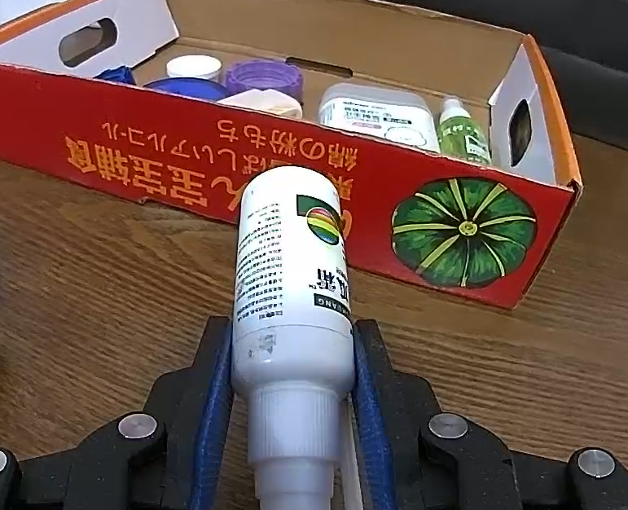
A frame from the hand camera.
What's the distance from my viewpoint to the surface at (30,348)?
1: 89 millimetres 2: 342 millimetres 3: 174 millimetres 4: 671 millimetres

3

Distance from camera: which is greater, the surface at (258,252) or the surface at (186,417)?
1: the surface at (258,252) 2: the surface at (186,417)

1

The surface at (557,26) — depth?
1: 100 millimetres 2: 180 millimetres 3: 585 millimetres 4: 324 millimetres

4

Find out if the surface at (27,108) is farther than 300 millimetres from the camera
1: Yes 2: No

2

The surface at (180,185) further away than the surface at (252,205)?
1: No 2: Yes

2

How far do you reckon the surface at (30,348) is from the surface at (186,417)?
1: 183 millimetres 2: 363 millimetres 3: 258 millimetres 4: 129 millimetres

4

